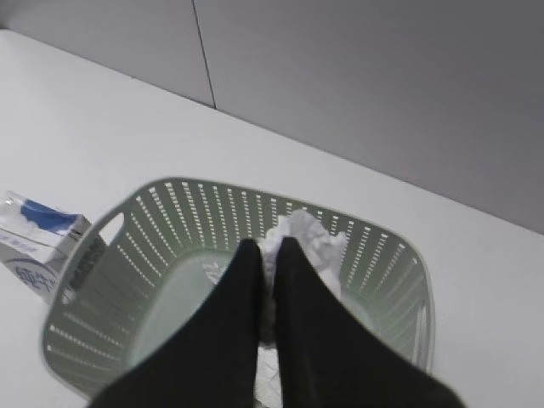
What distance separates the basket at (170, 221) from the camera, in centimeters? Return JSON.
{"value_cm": 33.6}
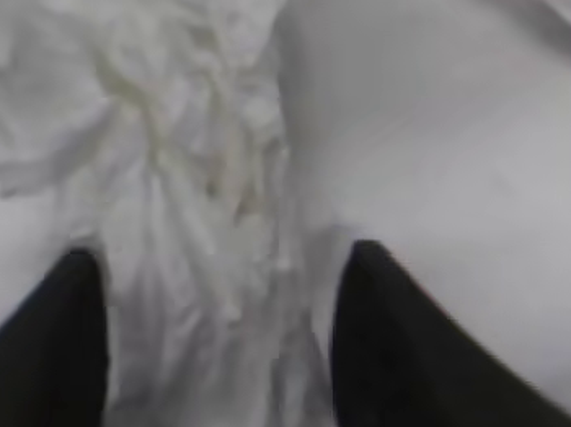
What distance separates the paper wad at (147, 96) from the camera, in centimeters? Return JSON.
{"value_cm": 10.3}
